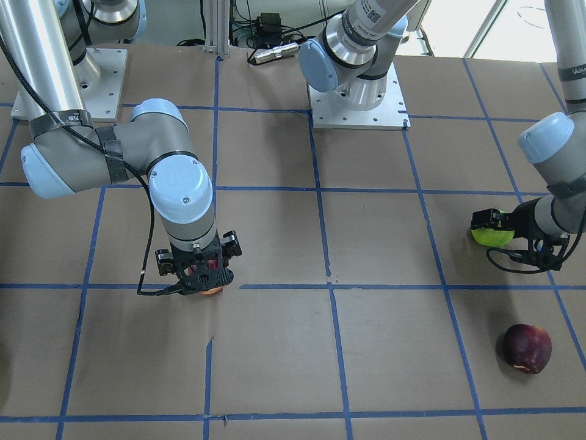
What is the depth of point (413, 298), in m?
0.861
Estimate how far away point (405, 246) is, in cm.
92.1
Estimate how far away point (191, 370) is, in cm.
77.1
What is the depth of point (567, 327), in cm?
84.5
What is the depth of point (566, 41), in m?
0.662
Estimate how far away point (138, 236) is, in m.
0.903
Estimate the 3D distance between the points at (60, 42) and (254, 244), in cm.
51.8
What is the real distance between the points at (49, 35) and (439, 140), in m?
0.915
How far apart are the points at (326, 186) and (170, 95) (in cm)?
47.1
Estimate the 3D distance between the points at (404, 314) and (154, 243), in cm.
52.9
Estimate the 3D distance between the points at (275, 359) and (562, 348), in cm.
55.8
